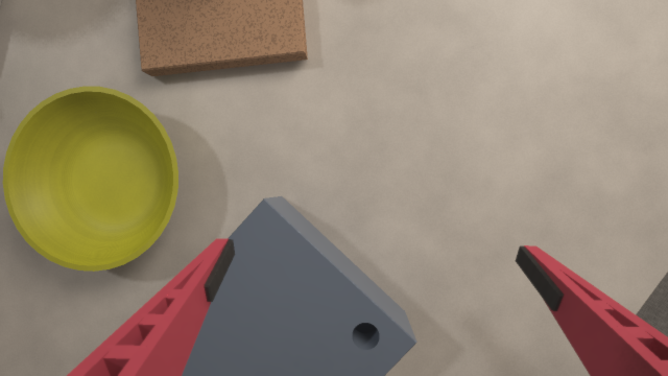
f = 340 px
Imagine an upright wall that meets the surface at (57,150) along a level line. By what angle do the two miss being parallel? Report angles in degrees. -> 53
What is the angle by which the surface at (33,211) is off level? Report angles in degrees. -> 52
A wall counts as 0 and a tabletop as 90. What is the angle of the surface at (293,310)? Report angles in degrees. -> 90
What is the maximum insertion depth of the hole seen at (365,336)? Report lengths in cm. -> 2
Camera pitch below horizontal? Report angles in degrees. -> 86
